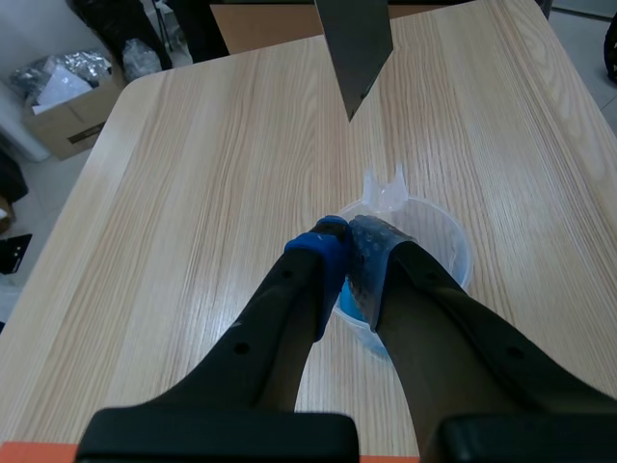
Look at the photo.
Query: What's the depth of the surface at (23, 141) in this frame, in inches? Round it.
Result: about 71 in
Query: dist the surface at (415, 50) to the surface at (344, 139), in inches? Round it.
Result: about 7 in
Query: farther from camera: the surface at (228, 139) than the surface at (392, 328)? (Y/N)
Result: Y
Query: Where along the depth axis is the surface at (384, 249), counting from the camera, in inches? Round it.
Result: about 4 in
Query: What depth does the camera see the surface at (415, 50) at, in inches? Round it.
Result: about 19 in
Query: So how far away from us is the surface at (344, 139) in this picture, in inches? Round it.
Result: about 16 in
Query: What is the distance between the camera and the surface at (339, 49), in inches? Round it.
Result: about 7 in
